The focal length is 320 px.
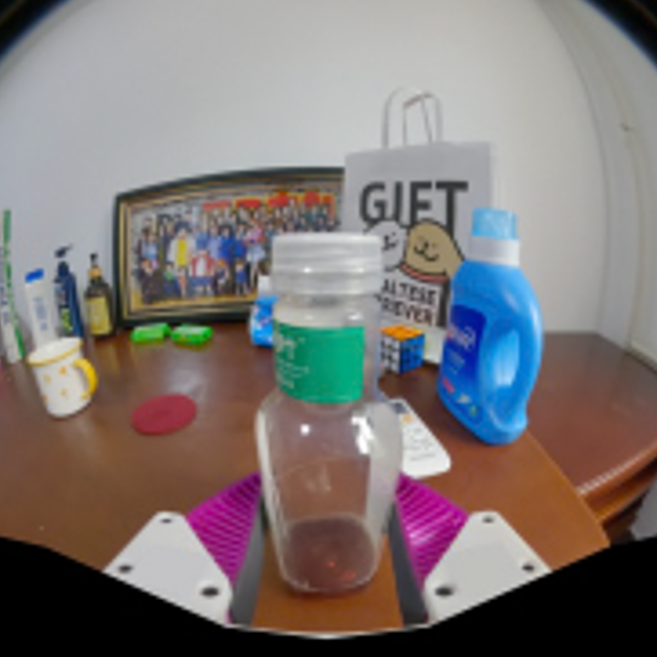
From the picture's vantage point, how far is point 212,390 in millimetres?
406

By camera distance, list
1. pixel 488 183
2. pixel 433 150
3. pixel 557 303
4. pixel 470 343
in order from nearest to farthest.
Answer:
pixel 470 343, pixel 488 183, pixel 433 150, pixel 557 303

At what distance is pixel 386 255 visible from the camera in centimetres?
51.2

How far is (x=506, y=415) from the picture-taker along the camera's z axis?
276mm

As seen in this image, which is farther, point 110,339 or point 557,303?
point 557,303

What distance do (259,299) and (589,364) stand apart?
0.696 m

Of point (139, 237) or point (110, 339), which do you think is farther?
point (139, 237)

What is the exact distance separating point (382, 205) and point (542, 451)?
0.432 metres

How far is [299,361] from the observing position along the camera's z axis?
0.095 meters

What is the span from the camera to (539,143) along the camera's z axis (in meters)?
0.647

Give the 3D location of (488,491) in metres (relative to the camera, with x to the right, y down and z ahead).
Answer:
(0.143, 0.142, 0.227)

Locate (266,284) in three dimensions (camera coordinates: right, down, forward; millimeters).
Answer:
(-106, -76, 540)

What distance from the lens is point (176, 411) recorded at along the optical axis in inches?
13.69

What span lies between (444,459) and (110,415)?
39.9 cm

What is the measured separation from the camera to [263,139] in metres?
0.666

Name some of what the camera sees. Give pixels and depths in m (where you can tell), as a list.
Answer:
- blue detergent jug (488, 324): 0.282 m
- red coaster (165, 411): 0.345 m
- clear plastic bottle (324, 422)

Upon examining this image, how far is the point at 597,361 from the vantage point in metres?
0.519

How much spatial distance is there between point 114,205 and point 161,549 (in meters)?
0.802
